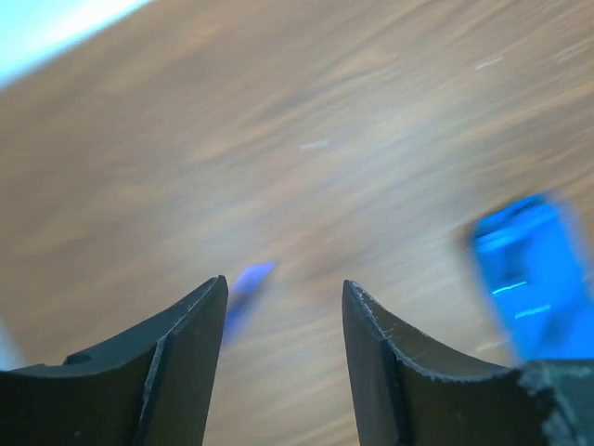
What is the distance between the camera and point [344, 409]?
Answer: It's 0.374 metres away.
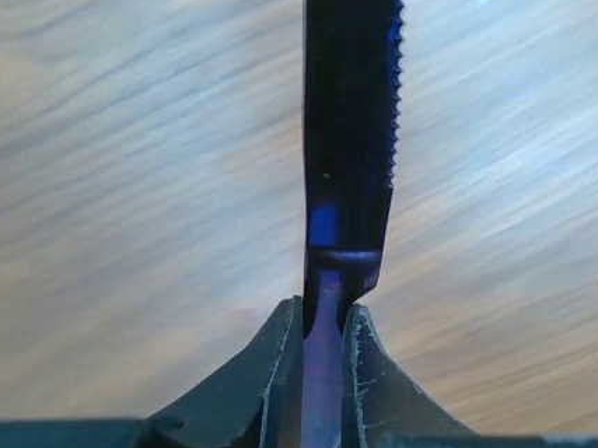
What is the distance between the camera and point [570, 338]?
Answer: It's 0.252 metres away.
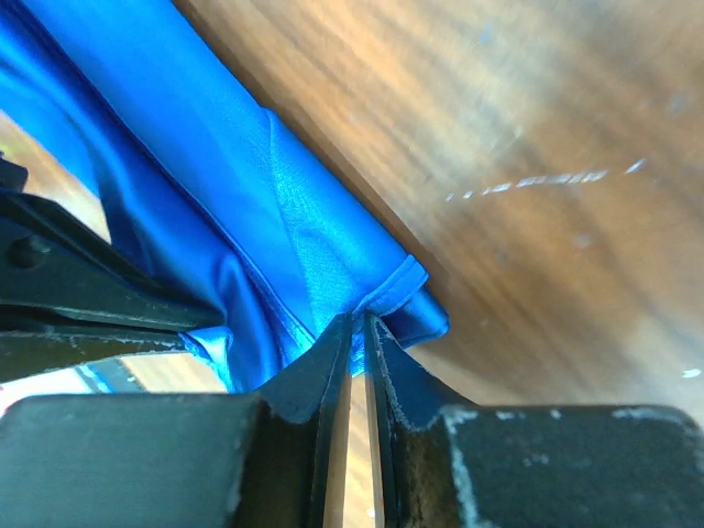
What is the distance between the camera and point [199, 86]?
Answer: It's 0.140 metres away.
